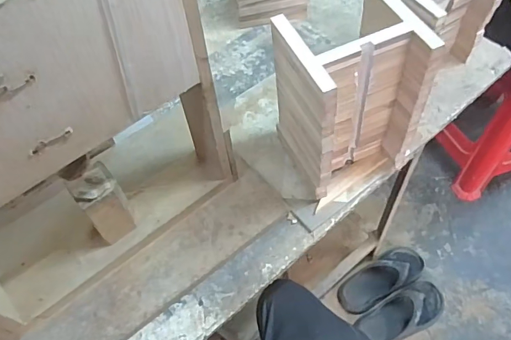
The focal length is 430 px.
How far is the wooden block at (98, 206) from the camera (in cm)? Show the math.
Edge pixels: (74, 162), (127, 235)
Actual size ≈ 12.8 cm
Apparent size = √((127 − 74)² + (235 − 162)²) = 90 px
Distance = focal length × actual size ÷ apparent size = 430 × 12.8 ÷ 90 = 61.2 cm
